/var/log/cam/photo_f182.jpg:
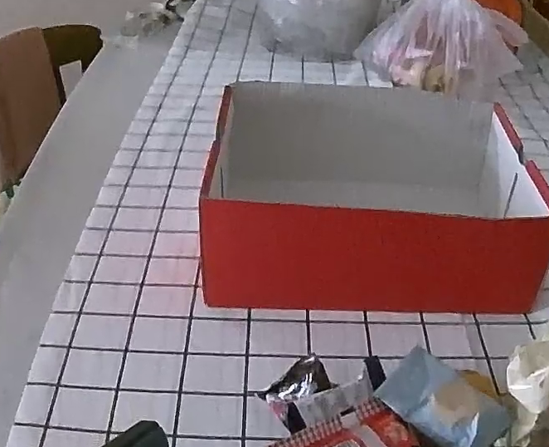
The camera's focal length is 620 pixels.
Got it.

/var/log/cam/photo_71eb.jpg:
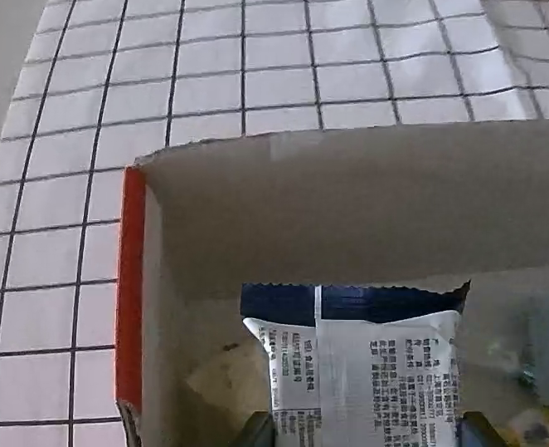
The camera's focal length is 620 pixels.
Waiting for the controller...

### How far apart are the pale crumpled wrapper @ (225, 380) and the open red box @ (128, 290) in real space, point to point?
about 54 mm

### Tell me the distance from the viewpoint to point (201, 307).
about 304 mm

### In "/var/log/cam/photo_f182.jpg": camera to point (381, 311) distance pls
about 499 mm

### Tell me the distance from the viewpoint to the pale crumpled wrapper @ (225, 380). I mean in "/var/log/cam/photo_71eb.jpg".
about 228 mm

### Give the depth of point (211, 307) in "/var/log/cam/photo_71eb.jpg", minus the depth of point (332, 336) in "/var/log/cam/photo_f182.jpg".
-171 mm

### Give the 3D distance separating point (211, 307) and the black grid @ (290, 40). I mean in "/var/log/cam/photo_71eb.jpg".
about 209 mm

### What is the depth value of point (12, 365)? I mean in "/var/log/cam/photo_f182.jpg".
about 444 mm

